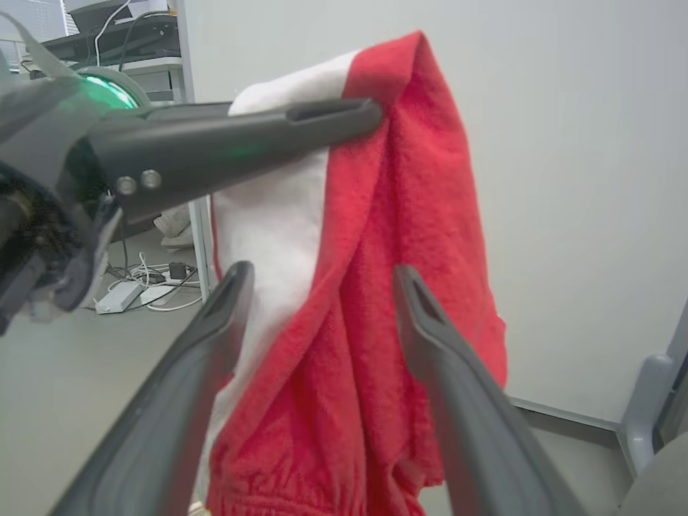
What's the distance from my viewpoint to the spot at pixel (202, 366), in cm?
About 7.1 cm.
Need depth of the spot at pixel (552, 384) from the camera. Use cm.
70.0 cm.
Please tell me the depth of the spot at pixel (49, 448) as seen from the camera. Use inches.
I'd estimate 26.7 in.
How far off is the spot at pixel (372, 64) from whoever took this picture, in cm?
Looks like 9.8 cm.
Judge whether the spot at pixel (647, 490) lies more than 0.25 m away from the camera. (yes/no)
yes
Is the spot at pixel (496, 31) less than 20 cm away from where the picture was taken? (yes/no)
no
